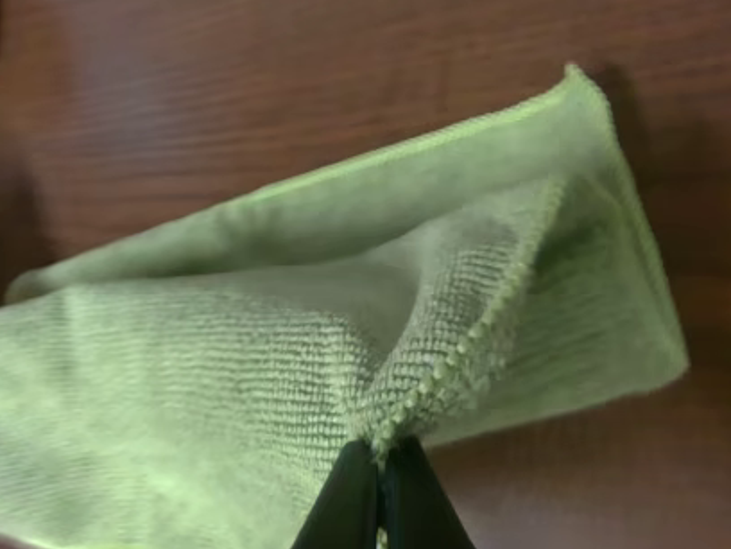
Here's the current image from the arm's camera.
Please tell me the depth of the spot at (491, 104) as seen from the camera. I need it in inches. Reply in plain English. -> Looks like 8.1 in.
Please tell me the depth of the spot at (561, 268) as seen from the camera. I need it in inches. Reply in plain English. -> Looks like 6.5 in.
Please tell me the depth of the spot at (88, 90) as seen from the camera. I need it in inches. Reply in plain English. -> Looks like 12.6 in.
